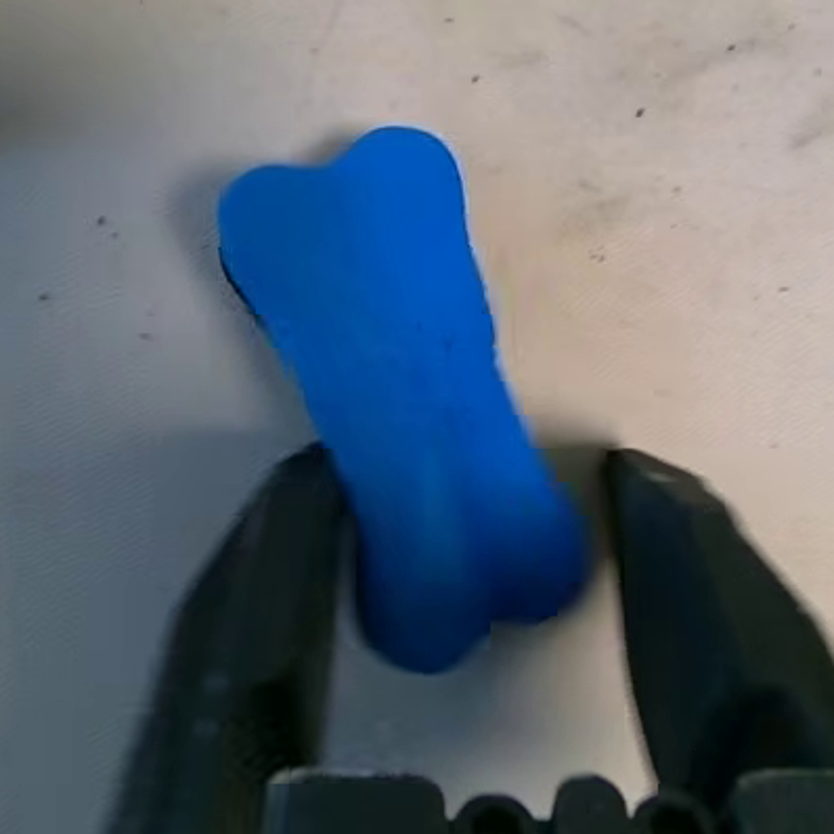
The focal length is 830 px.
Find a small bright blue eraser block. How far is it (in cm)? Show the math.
Location: (346, 252)
Edge pixels: (323, 168), (487, 632)
Size in the image = sqrt((487 - 323)**2 + (632 - 168)**2) = 492 px
Physical size ~ 7.0 cm
Depth = focal length * physical size / size in the image = 830 * 7.0 / 492 = 11.8 cm
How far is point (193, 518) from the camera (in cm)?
13.7
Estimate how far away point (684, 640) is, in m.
0.090
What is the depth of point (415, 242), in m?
0.112
